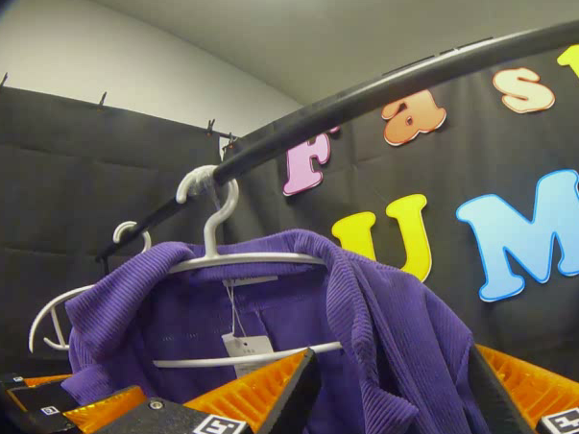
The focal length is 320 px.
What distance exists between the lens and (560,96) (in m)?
0.572

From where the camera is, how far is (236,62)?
100.23 inches

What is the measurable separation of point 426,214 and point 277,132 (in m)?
0.660

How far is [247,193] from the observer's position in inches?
49.43

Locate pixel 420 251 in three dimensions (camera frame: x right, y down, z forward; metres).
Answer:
(0.335, 0.104, 0.744)

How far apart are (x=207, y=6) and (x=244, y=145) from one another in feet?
5.069

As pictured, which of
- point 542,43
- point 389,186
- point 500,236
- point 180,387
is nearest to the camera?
point 542,43

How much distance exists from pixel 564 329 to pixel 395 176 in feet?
2.202

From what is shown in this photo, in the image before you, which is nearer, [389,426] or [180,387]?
[389,426]

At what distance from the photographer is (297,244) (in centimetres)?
25.5

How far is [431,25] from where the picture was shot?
1.963m

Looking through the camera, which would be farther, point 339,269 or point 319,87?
point 319,87

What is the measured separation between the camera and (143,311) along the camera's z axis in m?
0.237

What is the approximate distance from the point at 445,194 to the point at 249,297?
66.9 cm

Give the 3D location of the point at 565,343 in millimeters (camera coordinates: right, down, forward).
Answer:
(543, 323, 400)

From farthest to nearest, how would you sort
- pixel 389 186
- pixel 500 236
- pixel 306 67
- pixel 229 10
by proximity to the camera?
pixel 306 67 → pixel 229 10 → pixel 389 186 → pixel 500 236

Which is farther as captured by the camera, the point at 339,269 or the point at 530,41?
the point at 339,269

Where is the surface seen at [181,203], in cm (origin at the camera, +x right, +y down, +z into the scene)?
(-10.2, -1.4, 27.7)

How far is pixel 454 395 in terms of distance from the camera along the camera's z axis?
0.188 metres

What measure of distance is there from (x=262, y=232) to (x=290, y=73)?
226.7 cm

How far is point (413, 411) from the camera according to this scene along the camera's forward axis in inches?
5.93

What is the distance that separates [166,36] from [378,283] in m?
2.862

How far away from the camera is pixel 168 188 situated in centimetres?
120.3
